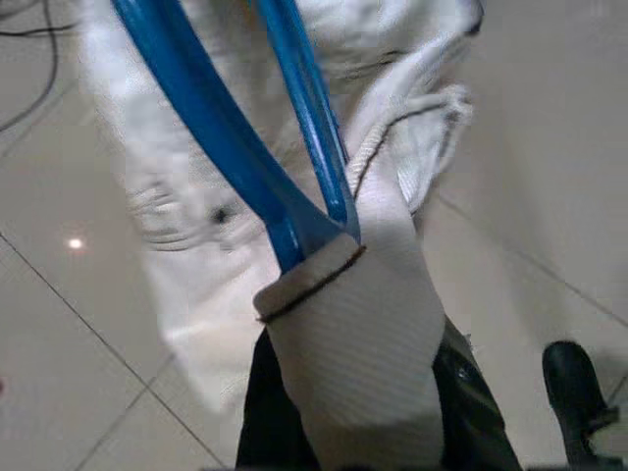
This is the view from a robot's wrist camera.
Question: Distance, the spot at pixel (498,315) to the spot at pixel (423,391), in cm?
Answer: 65.1 cm.

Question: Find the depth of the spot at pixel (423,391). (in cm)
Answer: 6.0 cm.

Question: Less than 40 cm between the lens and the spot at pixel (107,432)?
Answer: No.

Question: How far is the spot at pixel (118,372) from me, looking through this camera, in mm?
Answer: 731 mm.

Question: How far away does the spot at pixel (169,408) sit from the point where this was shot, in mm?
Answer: 700 mm.

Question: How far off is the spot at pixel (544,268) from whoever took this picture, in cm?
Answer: 64.8 cm.

